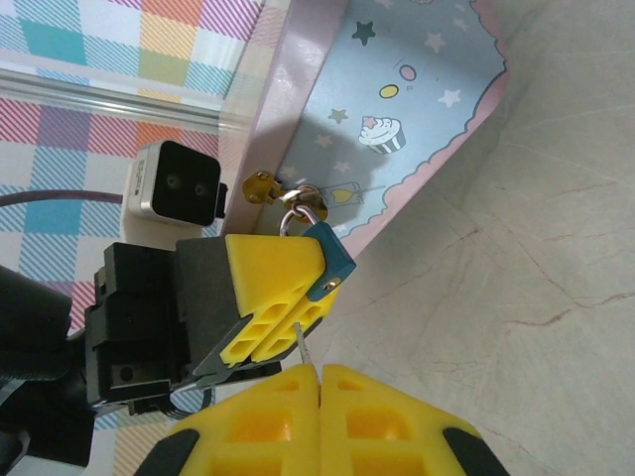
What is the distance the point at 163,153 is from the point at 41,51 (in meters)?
0.70

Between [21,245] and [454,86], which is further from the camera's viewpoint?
[21,245]

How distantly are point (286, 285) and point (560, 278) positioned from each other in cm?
10.6

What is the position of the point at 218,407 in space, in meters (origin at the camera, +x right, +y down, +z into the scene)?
(-0.017, 0.031, 0.072)

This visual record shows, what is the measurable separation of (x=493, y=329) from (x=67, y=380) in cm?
22.7

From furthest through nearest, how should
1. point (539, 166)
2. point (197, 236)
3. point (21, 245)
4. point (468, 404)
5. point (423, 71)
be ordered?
point (21, 245)
point (197, 236)
point (468, 404)
point (539, 166)
point (423, 71)

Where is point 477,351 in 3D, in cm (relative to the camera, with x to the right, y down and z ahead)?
(7.8, 5.3, 18.4)

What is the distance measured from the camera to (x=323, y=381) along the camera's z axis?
0.267ft

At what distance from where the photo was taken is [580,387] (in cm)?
14.1

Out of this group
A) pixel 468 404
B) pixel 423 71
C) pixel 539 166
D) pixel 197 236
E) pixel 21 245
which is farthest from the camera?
pixel 21 245

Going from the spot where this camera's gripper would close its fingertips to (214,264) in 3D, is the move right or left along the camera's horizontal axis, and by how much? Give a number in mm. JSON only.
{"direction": "left", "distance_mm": 42}

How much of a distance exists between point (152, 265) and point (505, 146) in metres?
0.17

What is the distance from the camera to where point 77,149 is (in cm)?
77.2

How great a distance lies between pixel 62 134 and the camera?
0.77 meters

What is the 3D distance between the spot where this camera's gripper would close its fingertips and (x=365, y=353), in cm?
18.6

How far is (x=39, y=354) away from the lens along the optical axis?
0.20 meters

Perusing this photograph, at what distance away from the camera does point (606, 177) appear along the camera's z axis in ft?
0.45

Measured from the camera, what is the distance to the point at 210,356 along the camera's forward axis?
0.15 metres

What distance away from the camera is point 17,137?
28.80 inches

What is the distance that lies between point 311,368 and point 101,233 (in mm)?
783

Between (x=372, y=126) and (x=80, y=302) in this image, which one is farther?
(x=80, y=302)

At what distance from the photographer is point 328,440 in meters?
0.06

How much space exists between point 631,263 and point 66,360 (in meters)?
0.26

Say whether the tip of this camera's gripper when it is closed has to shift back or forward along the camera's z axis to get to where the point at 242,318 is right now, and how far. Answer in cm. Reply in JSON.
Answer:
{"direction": "forward", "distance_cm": 5.3}

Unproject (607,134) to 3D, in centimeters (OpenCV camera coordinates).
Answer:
(10.5, -3.8, 13.8)

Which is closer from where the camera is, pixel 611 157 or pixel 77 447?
pixel 611 157

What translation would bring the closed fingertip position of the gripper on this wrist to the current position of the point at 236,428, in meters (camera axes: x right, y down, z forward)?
(-0.015, -0.001, -0.024)
